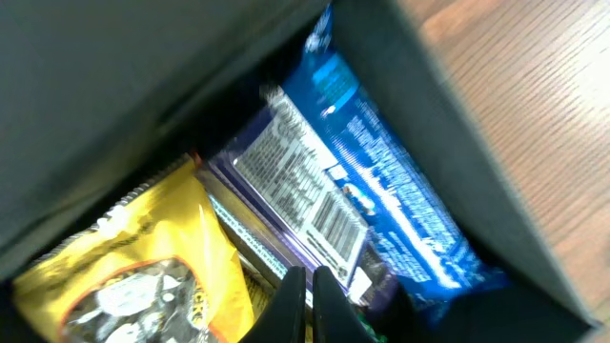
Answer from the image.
Looking from the camera, how much further away is the surface at (59,278) than the surface at (453,122), in centimetres? Number only.
2.1
Of the surface at (280,272) and the surface at (87,24), is the latter farther from the camera?
Nope.
What's the range from the camera to the surface at (511,164), in centimetres? Number only.
20.3
Where along the depth axis is the surface at (361,199), counting from the camera, in centimetres? Number only.
14.1
